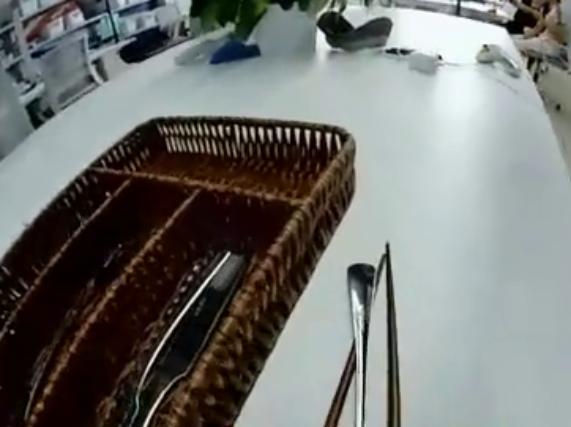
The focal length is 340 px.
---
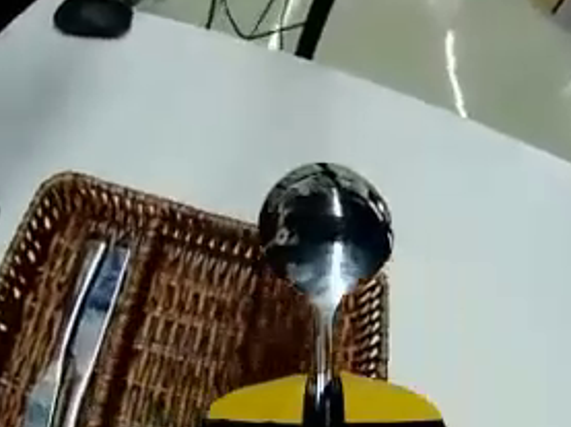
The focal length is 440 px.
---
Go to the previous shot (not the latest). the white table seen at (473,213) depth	0.247 meters
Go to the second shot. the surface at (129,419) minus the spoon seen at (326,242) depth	0.108 meters
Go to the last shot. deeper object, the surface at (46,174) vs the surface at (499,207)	The surface at (499,207)
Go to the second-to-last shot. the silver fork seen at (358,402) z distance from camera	0.152 meters
